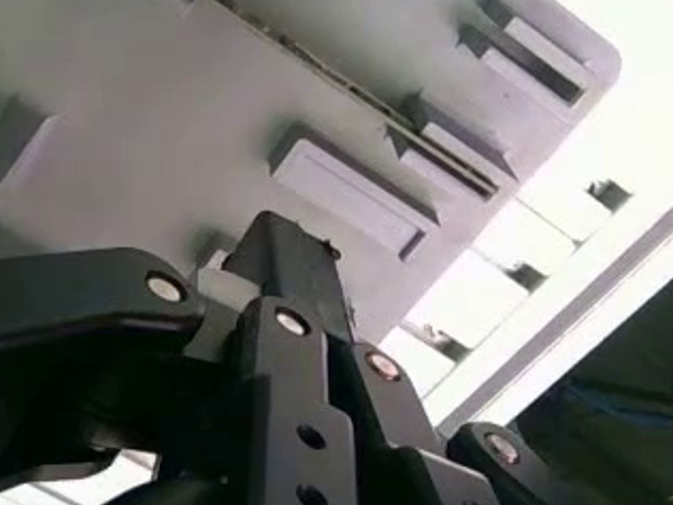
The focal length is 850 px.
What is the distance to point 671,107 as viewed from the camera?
29.3 cm

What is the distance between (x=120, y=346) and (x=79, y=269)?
0.012 metres

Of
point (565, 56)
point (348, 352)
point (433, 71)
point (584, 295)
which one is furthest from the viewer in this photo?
point (584, 295)

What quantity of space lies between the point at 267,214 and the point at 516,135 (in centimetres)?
13.8

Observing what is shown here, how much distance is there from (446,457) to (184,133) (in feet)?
0.601

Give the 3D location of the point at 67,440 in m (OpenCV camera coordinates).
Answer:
(-0.035, 0.025, 0.107)

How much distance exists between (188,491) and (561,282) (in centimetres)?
25.4

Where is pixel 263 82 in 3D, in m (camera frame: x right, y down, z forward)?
(-0.024, -0.053, 0.269)

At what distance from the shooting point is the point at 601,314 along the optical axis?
32.8 centimetres

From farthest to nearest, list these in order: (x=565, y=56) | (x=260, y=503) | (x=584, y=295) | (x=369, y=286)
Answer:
1. (x=584, y=295)
2. (x=369, y=286)
3. (x=565, y=56)
4. (x=260, y=503)

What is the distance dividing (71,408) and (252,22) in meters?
0.177

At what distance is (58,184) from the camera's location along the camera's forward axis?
0.279 meters

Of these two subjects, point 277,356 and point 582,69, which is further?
point 582,69

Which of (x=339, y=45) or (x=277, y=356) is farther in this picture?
(x=339, y=45)

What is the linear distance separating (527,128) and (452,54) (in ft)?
0.116

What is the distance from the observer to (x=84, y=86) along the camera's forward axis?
26.5 centimetres

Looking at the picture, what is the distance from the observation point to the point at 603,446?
1.405 metres

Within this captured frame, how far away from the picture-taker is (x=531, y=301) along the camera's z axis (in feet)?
1.065

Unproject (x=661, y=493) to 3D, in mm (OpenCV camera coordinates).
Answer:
(540, 406, 1467)

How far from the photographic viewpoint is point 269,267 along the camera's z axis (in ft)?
0.485

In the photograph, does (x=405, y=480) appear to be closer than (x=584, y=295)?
Yes

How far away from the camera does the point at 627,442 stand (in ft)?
4.610

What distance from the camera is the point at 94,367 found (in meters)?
0.108
